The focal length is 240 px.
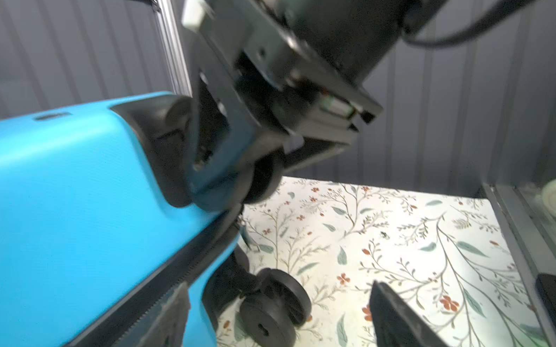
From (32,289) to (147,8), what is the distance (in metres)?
0.712

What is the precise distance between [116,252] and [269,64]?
0.121 metres

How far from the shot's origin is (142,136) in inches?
5.34

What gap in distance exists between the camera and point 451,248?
0.993 feet

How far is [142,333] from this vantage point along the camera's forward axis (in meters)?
0.070

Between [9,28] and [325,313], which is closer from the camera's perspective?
[325,313]

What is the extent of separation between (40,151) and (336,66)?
0.132 metres

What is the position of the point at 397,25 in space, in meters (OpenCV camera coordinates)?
(0.048, -0.055, 0.091)

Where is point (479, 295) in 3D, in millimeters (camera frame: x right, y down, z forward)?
(206, 116, 246)

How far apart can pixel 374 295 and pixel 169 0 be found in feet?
2.519

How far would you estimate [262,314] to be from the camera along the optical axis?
21.2 centimetres

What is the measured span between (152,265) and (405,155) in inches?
18.77

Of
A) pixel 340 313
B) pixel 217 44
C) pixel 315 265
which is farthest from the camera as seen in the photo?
pixel 315 265

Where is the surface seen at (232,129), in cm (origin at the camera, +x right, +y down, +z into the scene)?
(-1.9, -1.8, 10.1)

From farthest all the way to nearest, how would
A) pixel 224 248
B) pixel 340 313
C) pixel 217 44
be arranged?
pixel 340 313
pixel 224 248
pixel 217 44

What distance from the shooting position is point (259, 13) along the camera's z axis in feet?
0.251

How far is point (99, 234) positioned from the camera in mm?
120

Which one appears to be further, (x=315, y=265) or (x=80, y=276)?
(x=315, y=265)

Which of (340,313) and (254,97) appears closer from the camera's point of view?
(254,97)

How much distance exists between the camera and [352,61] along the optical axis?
0.313 feet

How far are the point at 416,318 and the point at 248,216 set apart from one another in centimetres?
36.8

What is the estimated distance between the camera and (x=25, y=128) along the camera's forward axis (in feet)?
0.374

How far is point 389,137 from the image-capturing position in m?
0.474
